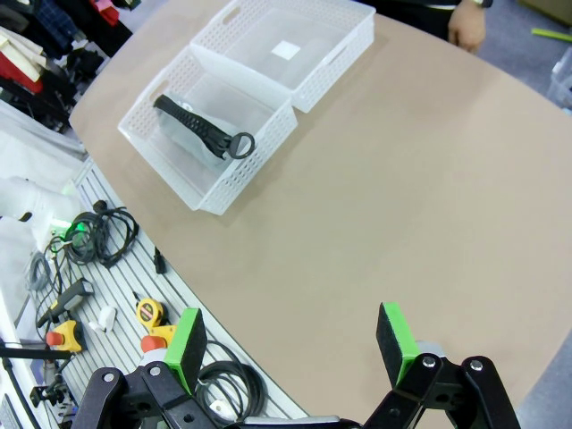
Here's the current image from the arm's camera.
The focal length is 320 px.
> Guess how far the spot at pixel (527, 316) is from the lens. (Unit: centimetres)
about 32.4 cm
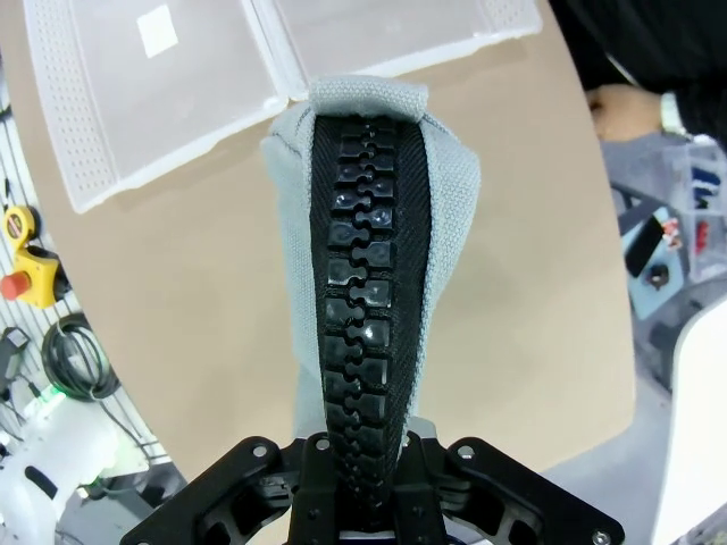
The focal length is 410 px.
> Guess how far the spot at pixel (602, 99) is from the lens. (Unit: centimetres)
about 41.4 cm
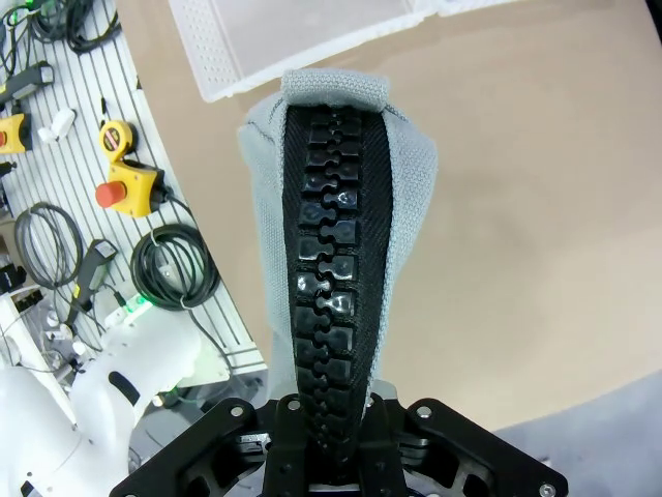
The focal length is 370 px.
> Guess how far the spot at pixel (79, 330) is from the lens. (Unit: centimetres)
about 71.2 cm
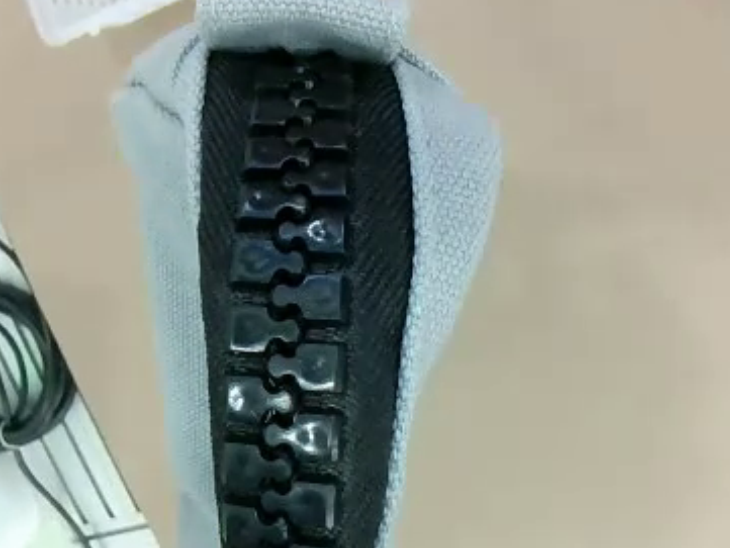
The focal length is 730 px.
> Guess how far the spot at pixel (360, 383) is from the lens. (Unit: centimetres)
about 8.4 cm
